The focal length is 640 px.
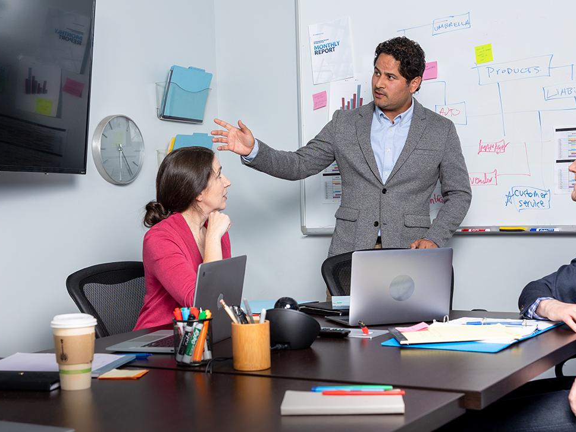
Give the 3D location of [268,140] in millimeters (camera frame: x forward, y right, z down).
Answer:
(3938, -121, -464)

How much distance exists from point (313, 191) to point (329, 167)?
0.64ft

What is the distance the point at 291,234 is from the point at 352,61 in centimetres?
108

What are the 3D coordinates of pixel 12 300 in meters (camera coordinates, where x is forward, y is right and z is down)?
(2.85, -1.19, 0.37)

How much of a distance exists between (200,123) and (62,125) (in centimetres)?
128

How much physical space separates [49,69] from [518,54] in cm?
212

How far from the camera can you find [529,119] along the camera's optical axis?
303 cm

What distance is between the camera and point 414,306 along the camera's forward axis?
179 cm

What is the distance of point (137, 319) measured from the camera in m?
2.33

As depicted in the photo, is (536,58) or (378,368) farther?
(536,58)

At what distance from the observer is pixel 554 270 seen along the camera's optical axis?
9.86 feet

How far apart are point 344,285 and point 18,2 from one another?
5.47ft

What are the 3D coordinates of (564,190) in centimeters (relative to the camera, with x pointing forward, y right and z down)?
(295, 130, -12)

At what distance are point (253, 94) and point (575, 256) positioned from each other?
210 centimetres

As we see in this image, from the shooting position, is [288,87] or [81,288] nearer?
[81,288]

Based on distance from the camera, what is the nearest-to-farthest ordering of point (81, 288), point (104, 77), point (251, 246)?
1. point (81, 288)
2. point (104, 77)
3. point (251, 246)

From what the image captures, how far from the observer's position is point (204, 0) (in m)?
4.03

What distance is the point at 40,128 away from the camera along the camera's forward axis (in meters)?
2.68

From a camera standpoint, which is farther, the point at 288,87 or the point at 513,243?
the point at 288,87

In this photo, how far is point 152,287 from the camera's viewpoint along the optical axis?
208 cm

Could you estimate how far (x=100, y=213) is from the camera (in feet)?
10.7

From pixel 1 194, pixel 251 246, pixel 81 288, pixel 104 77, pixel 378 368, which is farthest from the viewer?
pixel 251 246

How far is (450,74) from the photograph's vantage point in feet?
10.6
